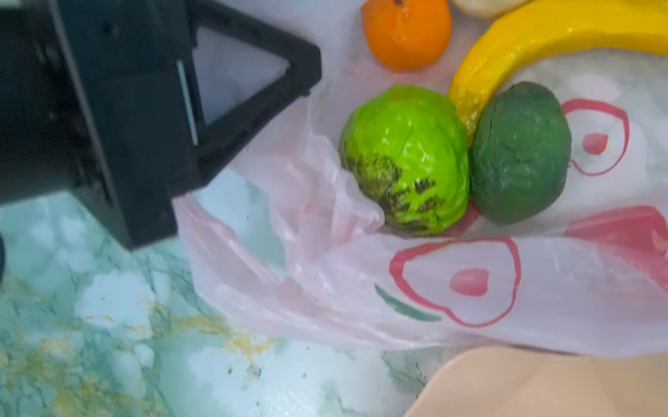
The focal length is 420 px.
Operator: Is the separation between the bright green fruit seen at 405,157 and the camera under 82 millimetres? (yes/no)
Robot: no
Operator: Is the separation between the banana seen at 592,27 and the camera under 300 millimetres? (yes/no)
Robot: yes
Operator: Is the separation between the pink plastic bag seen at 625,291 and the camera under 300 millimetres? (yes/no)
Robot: yes
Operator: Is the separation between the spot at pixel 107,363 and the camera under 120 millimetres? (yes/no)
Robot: no
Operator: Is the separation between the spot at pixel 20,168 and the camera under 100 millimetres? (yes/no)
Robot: no
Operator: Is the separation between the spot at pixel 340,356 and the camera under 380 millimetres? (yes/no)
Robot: yes
